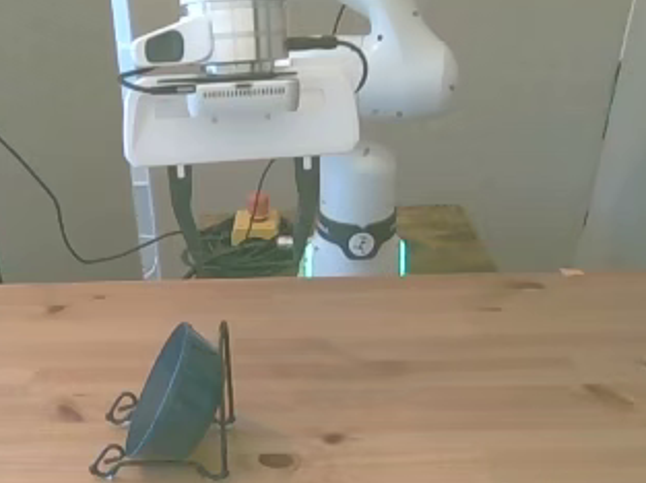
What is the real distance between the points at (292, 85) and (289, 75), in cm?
0.8
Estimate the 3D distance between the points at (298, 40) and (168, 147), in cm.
13.8
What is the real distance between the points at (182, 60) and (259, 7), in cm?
7.2
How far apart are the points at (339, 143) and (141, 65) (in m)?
0.175
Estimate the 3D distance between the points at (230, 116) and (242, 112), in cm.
1.1
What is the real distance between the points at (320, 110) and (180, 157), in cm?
12.3
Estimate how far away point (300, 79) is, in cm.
66.1
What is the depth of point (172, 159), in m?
0.683
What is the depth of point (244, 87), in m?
0.663
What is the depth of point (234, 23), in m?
0.621
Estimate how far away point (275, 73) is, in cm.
65.9
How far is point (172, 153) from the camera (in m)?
0.679
